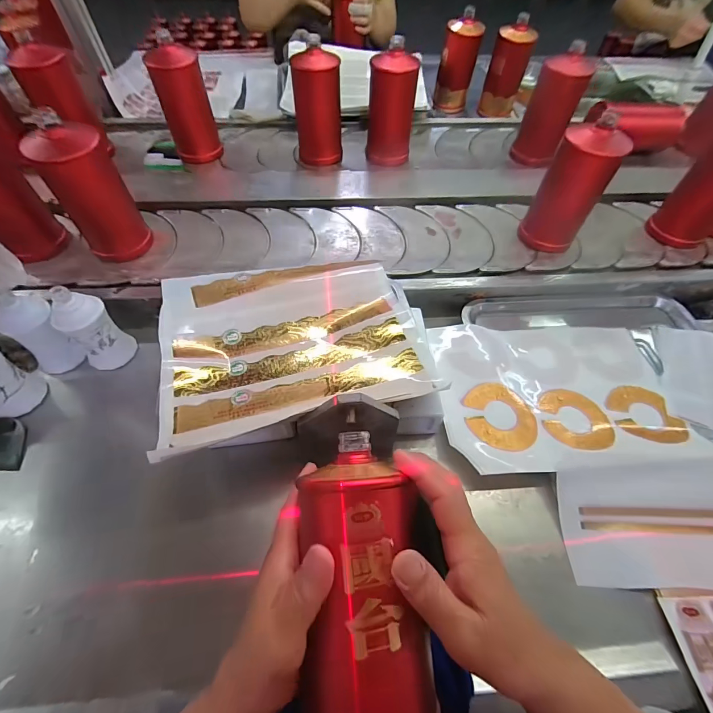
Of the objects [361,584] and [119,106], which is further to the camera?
[119,106]

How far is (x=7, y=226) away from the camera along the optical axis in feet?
1.634

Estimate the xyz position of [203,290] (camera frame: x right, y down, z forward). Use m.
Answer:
(-0.206, -0.089, 0.481)

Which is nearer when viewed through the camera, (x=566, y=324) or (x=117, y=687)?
(x=117, y=687)

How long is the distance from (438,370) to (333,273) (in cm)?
19.4

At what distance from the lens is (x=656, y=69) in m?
0.977

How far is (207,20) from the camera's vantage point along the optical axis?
181.8 centimetres

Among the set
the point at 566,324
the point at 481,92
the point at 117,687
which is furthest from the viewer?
the point at 481,92

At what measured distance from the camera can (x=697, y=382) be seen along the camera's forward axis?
483 millimetres

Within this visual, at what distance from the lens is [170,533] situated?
431 mm

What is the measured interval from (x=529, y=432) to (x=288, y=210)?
0.523 metres

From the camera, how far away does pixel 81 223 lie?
513 millimetres

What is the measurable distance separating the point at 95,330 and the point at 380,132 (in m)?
0.598

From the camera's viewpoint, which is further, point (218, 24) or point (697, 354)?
point (218, 24)

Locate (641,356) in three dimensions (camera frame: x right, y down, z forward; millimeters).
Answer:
(405, 0, 507)

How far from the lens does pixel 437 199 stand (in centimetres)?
66.1

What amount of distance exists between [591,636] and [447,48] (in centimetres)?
109.5

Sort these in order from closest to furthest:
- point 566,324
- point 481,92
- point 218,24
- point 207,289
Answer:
point 207,289, point 566,324, point 481,92, point 218,24

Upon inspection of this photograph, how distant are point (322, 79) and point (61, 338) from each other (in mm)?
585

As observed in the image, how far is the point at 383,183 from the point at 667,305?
520 mm

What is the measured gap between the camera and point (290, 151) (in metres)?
0.741

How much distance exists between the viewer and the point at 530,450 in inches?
15.75

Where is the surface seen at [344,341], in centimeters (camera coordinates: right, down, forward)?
(-1.5, -1.9, 45.1)
